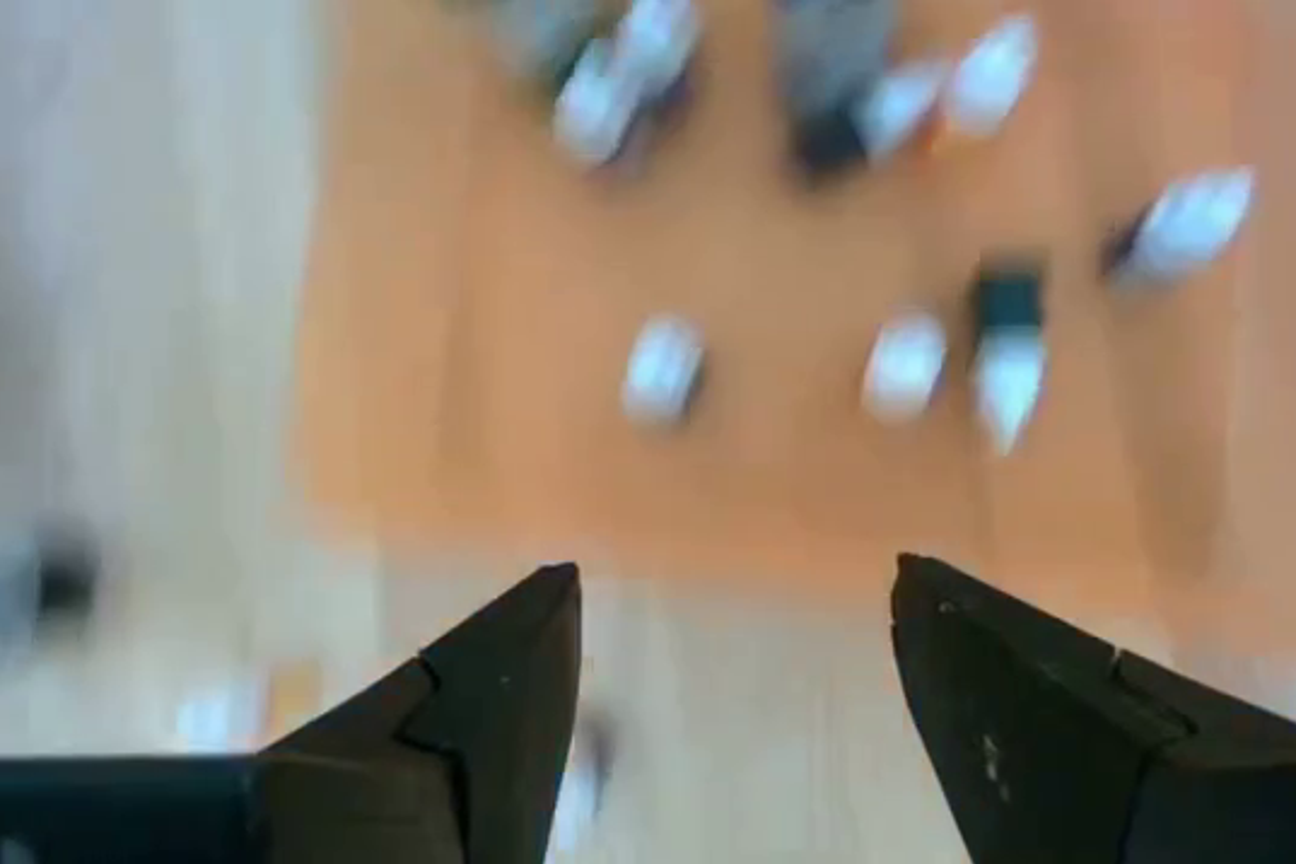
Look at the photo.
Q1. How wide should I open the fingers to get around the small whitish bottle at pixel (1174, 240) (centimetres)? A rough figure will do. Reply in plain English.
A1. About 2 centimeters.

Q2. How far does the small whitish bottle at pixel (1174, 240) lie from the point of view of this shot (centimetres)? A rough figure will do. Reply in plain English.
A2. The small whitish bottle at pixel (1174, 240) sits about 19 centimeters away.

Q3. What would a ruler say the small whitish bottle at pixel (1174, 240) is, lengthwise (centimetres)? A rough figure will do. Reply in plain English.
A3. It comes to about 5 centimeters.

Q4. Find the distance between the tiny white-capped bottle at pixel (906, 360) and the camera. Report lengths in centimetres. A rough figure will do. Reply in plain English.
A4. It's roughly 21 centimeters from the lens.

